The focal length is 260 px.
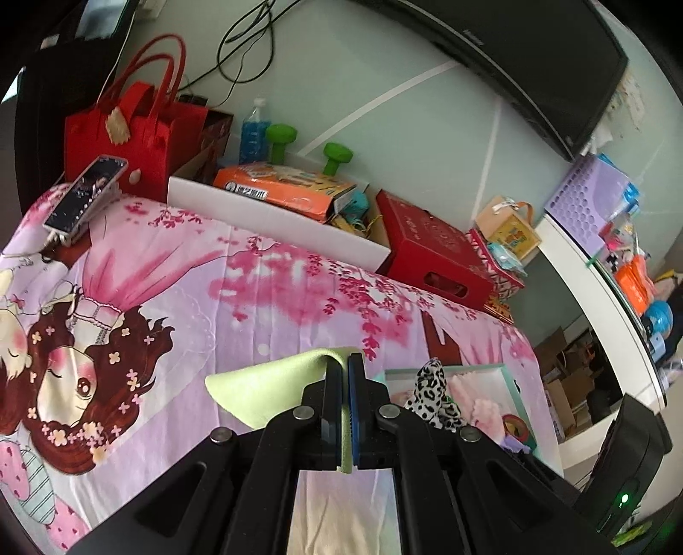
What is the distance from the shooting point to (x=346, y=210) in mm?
592

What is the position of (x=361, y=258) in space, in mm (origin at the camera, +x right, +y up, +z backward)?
(38, 64, -468)

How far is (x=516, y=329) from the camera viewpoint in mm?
599

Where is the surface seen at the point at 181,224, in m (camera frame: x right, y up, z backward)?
(-0.234, 0.102, -0.325)

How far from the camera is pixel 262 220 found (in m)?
0.402

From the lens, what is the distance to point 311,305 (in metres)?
0.347

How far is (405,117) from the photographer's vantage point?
1.794 ft

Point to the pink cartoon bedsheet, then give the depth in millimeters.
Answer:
(213,299), 279 millimeters

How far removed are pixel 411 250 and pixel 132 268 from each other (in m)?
0.498

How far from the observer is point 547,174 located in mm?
625

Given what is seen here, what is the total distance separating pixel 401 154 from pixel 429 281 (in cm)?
35.5

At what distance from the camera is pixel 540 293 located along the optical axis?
108.5 cm

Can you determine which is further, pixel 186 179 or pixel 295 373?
pixel 186 179

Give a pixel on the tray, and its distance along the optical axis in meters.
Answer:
(507, 376), 0.399 meters

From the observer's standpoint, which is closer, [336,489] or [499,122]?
[336,489]

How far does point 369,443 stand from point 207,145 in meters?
0.597

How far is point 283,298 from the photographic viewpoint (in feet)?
1.082

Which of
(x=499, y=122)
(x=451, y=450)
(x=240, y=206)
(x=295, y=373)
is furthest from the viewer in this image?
(x=499, y=122)

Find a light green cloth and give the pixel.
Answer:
[265,384]

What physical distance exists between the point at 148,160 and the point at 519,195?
101.3cm
